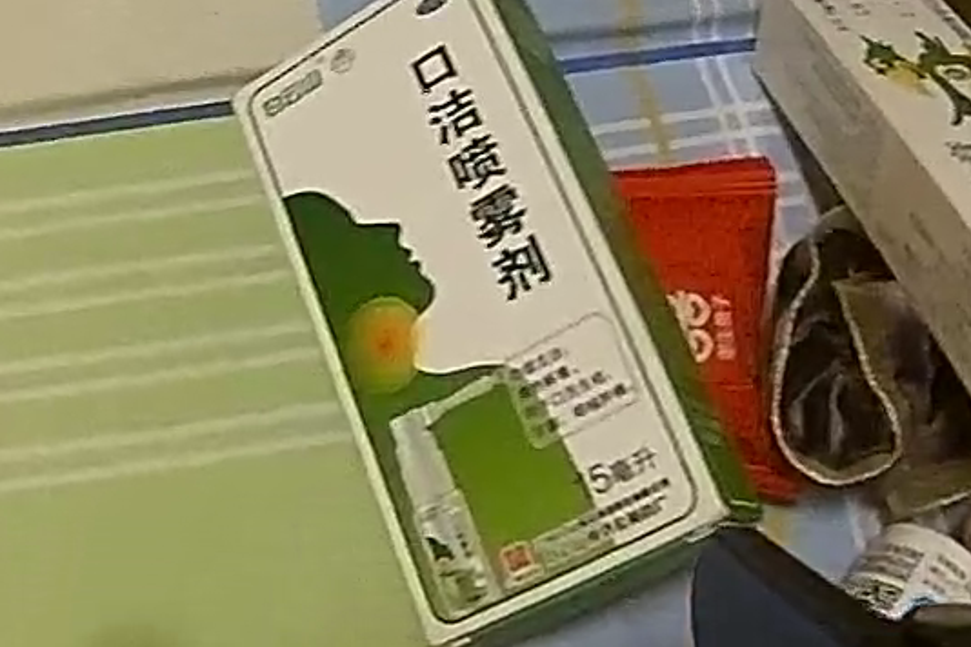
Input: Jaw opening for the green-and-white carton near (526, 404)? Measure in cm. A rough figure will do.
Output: 6
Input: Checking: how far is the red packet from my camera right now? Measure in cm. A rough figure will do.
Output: 26
